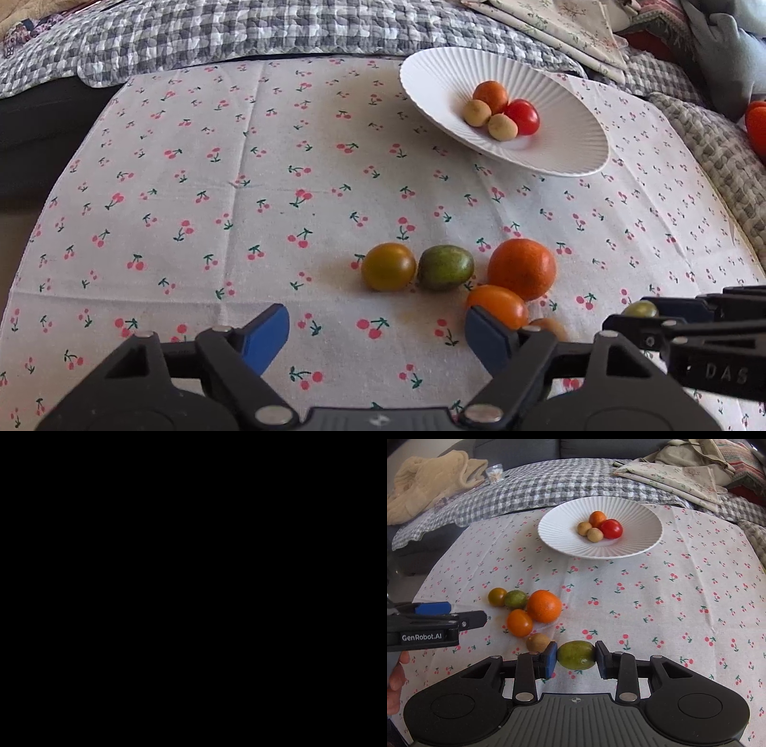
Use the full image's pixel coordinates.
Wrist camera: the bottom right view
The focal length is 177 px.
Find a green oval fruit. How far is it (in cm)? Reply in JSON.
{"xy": [576, 655], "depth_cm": 12.3}
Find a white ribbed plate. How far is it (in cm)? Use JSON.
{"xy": [567, 534], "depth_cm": 29.8}
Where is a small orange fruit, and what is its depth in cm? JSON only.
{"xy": [596, 518], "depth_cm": 29.1}
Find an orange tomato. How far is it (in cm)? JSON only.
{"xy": [519, 623], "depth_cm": 20.0}
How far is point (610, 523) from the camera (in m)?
0.278
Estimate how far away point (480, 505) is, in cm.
45.1
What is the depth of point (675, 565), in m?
0.250
